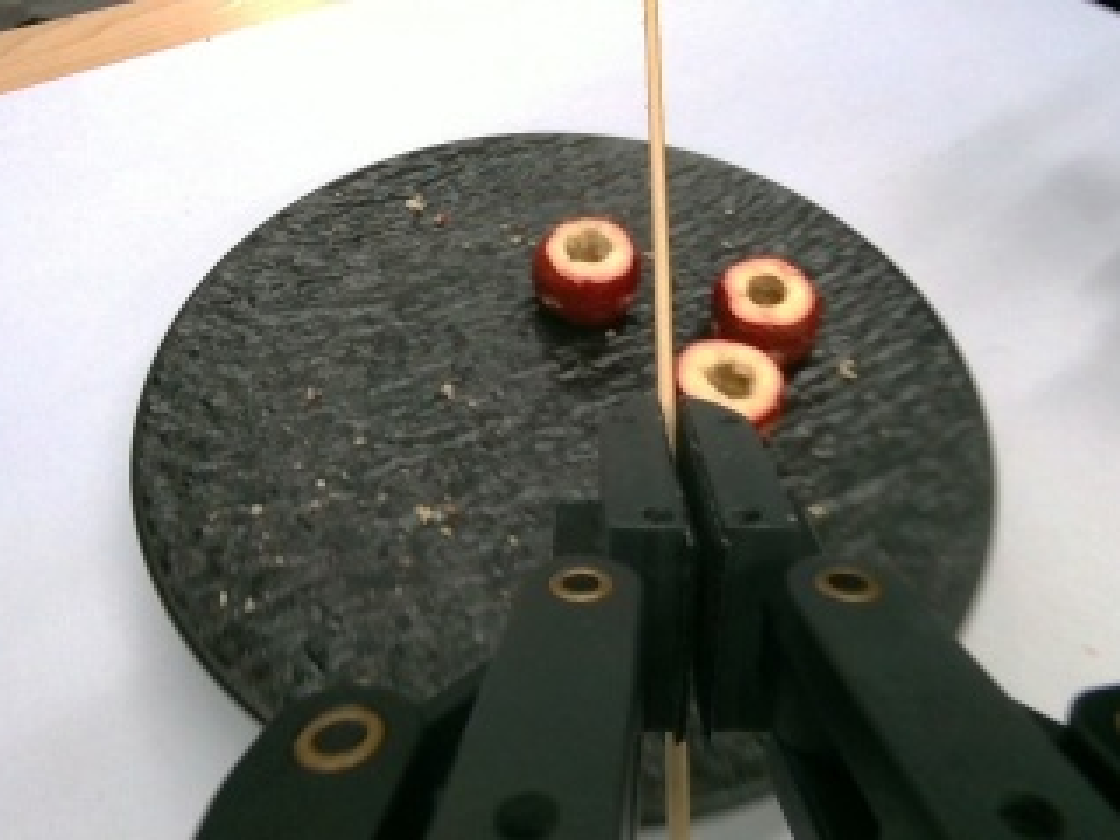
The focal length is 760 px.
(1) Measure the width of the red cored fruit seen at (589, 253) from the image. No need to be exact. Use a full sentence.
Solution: To grasp the red cored fruit seen at (589, 253), the gripper must open about 3 centimetres.
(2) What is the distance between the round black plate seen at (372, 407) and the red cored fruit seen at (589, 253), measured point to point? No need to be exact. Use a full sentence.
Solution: The distance of the round black plate seen at (372, 407) from the red cored fruit seen at (589, 253) is about 8 centimetres.
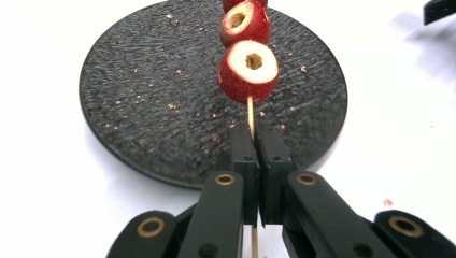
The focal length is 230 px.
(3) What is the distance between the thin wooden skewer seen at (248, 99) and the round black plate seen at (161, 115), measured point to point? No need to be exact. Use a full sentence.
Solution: The distance of the thin wooden skewer seen at (248, 99) from the round black plate seen at (161, 115) is about 9 centimetres.
